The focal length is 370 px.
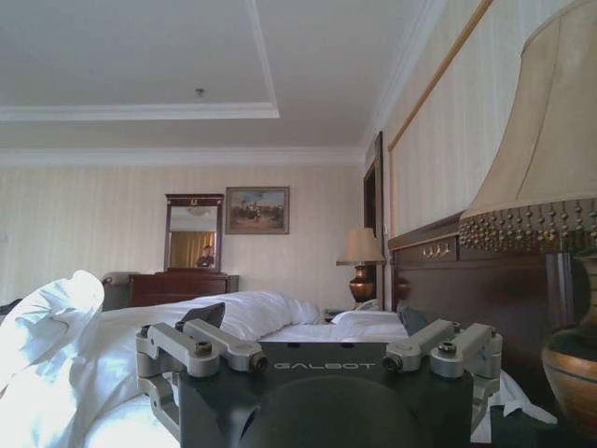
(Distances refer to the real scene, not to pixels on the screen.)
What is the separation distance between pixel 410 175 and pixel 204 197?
2.79 m

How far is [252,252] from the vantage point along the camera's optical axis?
4406 millimetres

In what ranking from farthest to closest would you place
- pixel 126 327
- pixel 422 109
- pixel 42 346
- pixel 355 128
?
1. pixel 355 128
2. pixel 422 109
3. pixel 126 327
4. pixel 42 346

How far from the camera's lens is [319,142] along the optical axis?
14.149 feet

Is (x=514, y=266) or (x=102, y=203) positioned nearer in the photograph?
(x=514, y=266)

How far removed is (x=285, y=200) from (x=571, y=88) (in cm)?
405.3

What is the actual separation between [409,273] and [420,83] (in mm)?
1138

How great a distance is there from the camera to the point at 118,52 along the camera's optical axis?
2734 millimetres

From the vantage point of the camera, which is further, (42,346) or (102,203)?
(102,203)

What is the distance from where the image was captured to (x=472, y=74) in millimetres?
1443

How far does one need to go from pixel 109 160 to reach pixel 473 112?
442.3cm

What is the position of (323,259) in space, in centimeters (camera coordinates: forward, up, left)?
(434.9, -38.6, -34.6)

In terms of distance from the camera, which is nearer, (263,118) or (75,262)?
(263,118)

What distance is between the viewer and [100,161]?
463.0 centimetres

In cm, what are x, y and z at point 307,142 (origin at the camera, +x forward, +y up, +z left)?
(431.4, 99.2, -15.6)

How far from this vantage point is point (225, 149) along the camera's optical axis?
14.846ft

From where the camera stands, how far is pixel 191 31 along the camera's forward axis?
249.6 centimetres

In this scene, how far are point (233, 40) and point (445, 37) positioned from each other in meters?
1.49

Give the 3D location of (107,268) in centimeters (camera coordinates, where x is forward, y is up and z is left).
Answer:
(446.1, -51.4, 228.5)

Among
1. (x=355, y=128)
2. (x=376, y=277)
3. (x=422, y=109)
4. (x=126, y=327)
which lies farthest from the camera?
(x=355, y=128)

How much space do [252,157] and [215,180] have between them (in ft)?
1.79

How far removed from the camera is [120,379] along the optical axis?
3.270ft

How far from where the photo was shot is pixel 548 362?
503 mm
